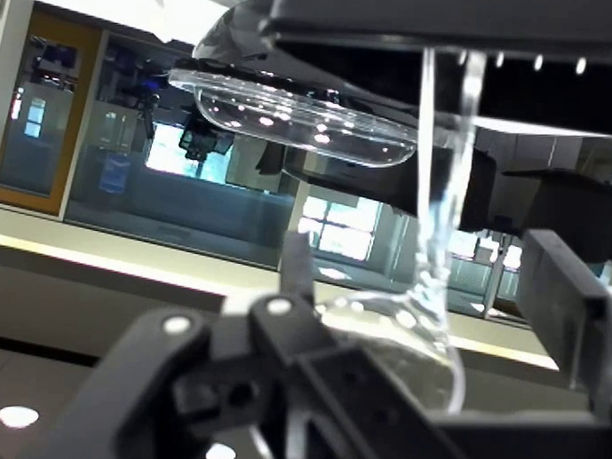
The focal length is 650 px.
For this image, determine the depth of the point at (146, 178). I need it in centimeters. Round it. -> 624 centimeters
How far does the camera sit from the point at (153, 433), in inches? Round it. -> 4 inches
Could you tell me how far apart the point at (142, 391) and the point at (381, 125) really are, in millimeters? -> 400 millimeters
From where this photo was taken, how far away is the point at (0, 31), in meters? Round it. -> 4.34 meters
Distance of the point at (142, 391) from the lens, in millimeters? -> 100 millimeters
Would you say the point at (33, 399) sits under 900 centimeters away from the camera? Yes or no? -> Yes
